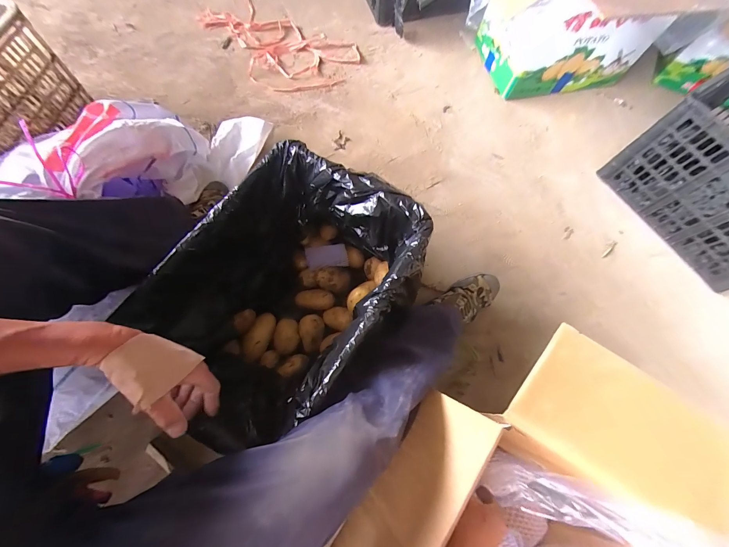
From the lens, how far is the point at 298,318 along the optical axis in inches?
29.39

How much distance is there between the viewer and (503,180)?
911mm

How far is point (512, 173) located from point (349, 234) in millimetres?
540

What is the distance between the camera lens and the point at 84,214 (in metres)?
0.49

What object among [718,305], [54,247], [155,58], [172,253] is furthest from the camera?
[155,58]

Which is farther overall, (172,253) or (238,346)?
(238,346)

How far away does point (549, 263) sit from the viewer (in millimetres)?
829

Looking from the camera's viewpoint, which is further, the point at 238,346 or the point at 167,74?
the point at 167,74

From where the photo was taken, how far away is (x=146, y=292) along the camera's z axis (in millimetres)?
513

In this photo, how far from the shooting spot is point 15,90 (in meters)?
0.68

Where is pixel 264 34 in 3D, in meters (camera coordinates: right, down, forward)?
(-0.341, -0.820, 1.073)

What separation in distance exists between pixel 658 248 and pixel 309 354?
97.4cm

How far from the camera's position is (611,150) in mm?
943

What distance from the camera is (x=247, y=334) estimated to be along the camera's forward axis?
2.245 feet

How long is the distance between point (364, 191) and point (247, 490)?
467mm

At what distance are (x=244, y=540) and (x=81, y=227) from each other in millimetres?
484

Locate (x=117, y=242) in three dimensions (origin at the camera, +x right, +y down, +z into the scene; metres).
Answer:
(-0.416, -0.052, 0.528)

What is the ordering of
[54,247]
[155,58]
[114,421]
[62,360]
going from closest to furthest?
[62,360], [54,247], [114,421], [155,58]

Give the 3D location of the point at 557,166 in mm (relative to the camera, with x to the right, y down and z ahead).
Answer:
(575, -319, 934)

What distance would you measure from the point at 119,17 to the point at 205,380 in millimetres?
1258

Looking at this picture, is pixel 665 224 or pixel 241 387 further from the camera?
pixel 665 224

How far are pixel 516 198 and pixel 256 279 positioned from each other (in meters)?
0.73

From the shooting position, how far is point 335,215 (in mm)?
663
